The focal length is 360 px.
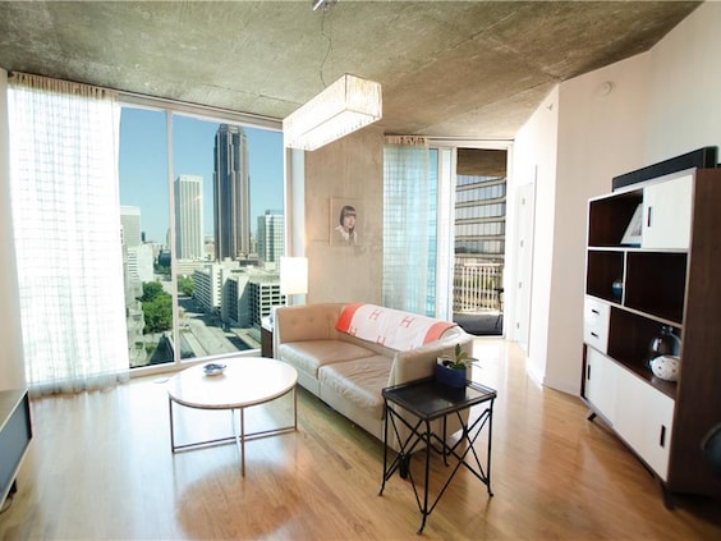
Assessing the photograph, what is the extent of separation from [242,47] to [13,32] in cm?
152

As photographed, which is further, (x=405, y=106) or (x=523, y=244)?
(x=523, y=244)

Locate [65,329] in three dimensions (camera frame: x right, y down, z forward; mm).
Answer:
(-2688, 535, 3174)

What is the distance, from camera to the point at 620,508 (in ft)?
6.53

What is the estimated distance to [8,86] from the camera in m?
2.90

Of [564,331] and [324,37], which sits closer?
[324,37]

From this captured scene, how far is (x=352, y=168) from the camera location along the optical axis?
461 centimetres

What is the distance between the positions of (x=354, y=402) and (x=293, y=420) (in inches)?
27.3

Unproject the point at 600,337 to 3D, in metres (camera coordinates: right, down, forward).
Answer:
(1.74, 0.48, 2.72)

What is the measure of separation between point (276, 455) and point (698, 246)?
8.59 feet

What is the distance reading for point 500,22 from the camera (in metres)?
2.47

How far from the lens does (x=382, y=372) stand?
2.68 meters

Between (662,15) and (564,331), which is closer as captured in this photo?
(662,15)

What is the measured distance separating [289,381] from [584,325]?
7.72 ft

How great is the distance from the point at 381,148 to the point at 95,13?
10.5 ft

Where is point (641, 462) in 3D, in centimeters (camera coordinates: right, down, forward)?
(171, 117, 229)

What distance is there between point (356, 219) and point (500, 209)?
2.81 metres

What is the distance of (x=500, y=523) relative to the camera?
1.84 meters

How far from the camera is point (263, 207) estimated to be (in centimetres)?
442

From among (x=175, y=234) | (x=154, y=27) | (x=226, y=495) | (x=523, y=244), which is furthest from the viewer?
(x=523, y=244)

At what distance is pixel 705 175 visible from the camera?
181cm

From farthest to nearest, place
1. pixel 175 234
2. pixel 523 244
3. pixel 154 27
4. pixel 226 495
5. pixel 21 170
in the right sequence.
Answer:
pixel 523 244 > pixel 175 234 > pixel 21 170 > pixel 154 27 > pixel 226 495

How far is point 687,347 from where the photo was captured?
1865 mm
